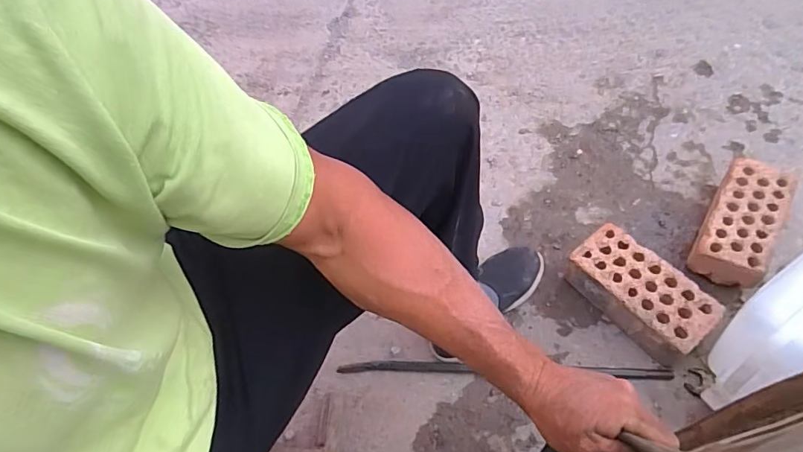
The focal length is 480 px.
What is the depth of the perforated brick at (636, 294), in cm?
81.7
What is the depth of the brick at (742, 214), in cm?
86.8
